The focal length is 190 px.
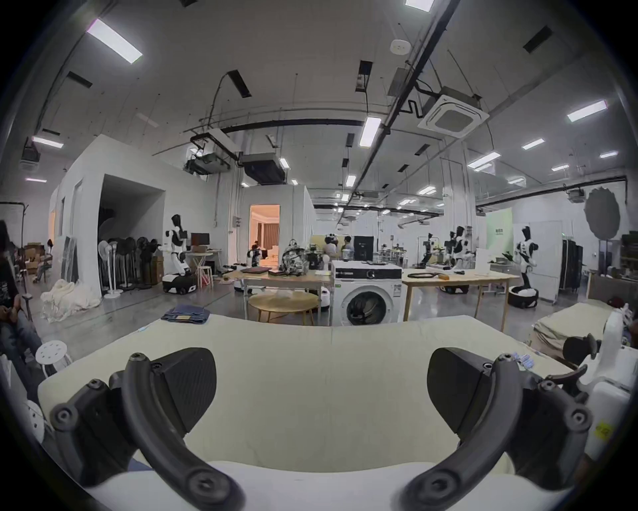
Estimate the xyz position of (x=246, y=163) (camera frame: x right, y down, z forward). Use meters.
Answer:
(-2.126, -2.679, 4.838)

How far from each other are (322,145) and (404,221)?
4902 mm

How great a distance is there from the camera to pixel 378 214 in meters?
7.914

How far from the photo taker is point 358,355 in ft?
2.388

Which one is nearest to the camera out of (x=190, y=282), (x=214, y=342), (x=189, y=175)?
(x=214, y=342)

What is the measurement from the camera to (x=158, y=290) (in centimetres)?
302.0

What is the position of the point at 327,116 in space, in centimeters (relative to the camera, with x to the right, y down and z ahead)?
(24.3, -425.5, 478.0)

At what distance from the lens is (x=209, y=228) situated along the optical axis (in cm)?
561.8

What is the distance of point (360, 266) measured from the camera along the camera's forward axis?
5.052 feet

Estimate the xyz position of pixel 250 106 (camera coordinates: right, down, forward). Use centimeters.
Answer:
(-213.3, -460.8, 440.7)

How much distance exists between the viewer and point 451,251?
3954mm

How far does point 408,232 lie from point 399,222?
1.976 feet

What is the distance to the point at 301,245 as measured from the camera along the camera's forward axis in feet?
21.181

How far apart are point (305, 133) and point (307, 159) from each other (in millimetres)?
2150

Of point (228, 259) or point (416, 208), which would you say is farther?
point (416, 208)

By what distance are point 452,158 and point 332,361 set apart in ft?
25.481

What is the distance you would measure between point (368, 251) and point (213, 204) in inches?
248.25

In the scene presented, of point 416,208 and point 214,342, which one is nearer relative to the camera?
point 214,342

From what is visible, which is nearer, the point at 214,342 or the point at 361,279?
the point at 214,342

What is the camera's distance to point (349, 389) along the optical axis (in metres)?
0.513

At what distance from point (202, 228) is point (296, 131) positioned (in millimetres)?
4840

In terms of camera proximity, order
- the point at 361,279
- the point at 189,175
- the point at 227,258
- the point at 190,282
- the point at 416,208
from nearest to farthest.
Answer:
the point at 361,279 < the point at 190,282 < the point at 189,175 < the point at 227,258 < the point at 416,208

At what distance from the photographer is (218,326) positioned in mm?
889
